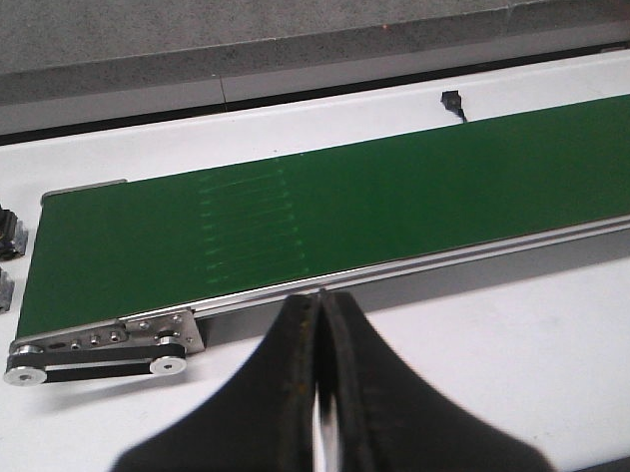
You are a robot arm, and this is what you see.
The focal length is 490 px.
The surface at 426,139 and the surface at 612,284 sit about 0.218 meters from each other.
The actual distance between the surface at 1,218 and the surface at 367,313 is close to 0.362 meters.
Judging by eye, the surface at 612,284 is 0.457 meters from the camera.
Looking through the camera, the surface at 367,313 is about 0.448 meters away.
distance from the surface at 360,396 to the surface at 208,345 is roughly 0.378 meters
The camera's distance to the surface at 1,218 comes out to 0.477 meters.
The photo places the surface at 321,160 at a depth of 0.478 meters.
